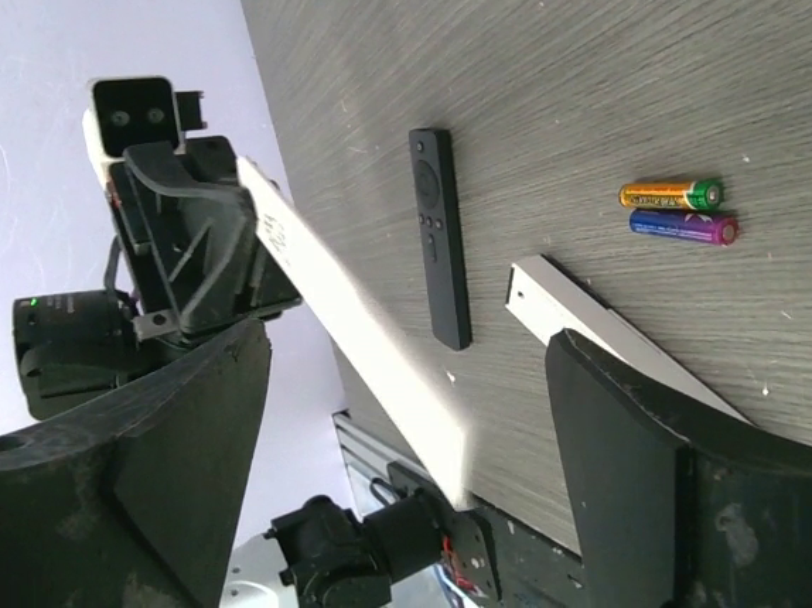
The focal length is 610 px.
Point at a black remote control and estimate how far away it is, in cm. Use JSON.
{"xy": [442, 238], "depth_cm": 39.8}
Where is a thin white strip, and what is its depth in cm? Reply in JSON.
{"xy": [354, 311], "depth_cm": 16.7}
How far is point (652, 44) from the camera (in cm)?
23.0
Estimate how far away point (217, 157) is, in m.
0.307
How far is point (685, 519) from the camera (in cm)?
7.4
